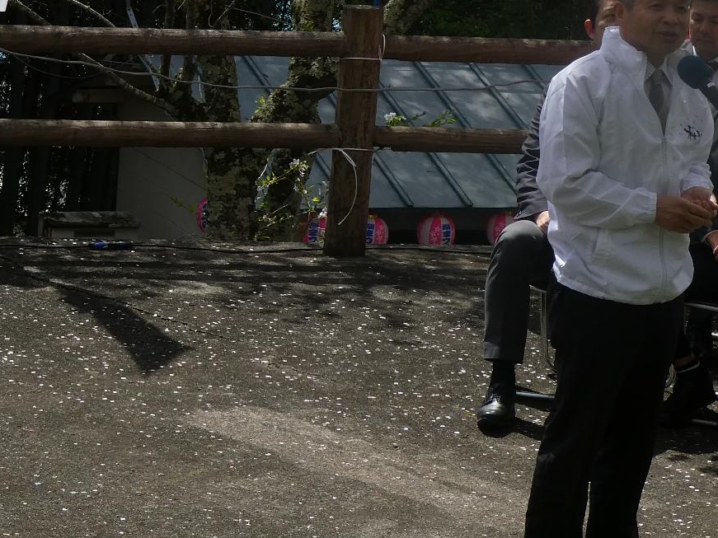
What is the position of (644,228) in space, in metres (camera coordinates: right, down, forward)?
(0.73, -0.10, 4.39)

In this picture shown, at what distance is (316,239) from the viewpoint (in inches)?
453

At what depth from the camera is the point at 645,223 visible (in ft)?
14.3

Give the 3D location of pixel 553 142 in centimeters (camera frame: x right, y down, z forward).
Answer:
(50, -33, 441)

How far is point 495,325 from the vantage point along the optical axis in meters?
6.31

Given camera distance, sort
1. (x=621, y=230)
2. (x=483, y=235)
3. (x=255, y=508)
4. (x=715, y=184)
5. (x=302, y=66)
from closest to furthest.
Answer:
(x=621, y=230) → (x=255, y=508) → (x=715, y=184) → (x=302, y=66) → (x=483, y=235)

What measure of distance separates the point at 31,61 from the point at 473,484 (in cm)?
1016

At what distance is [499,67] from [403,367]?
31.0 ft

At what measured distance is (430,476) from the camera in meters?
5.85

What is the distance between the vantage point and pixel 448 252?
9727mm

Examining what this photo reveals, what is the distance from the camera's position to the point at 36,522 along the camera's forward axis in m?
5.08

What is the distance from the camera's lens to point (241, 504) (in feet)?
17.7

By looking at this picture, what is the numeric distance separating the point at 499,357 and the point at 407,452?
1.69 feet

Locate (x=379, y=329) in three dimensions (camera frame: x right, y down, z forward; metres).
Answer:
(0.09, 0.28, 7.74)

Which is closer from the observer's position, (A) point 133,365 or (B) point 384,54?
(A) point 133,365

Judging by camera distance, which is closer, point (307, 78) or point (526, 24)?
point (307, 78)

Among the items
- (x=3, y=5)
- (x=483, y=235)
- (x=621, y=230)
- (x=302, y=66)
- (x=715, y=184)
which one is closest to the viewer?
(x=621, y=230)

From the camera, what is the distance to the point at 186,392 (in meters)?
6.64

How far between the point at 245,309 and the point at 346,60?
1.64 meters

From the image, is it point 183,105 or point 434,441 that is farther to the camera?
point 183,105

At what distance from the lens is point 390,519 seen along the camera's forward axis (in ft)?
17.5

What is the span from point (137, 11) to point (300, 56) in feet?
24.9

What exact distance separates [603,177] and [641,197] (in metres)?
0.11
